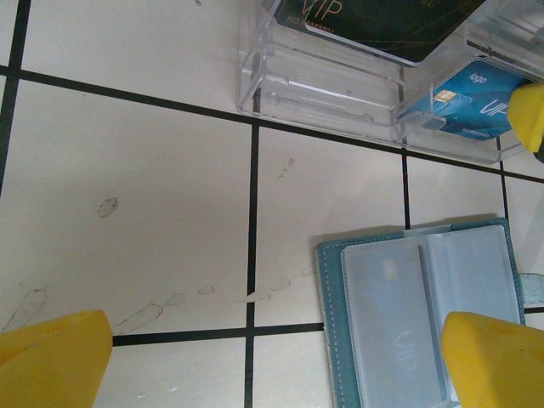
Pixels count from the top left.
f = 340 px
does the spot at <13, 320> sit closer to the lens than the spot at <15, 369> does nope
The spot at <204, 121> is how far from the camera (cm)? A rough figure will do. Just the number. 16
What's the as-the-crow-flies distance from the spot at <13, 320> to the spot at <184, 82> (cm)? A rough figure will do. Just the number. 12
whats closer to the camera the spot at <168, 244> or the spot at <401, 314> spot at <168, 244>
